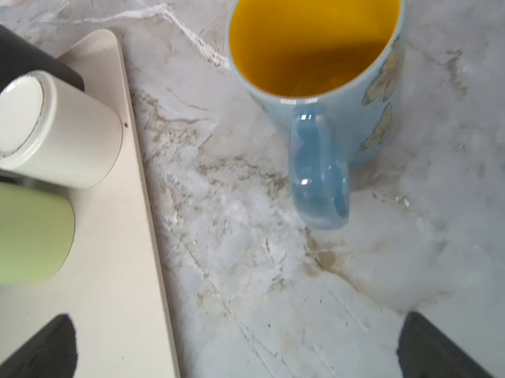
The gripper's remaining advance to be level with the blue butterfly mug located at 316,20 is 158 mm.
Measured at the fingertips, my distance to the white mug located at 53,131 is 230 mm.
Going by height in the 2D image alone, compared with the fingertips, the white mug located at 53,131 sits higher.
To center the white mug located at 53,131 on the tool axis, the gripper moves 149 mm to the left and 21 mm down.
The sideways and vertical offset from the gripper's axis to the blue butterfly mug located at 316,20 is 47 mm to the right and 59 mm up.
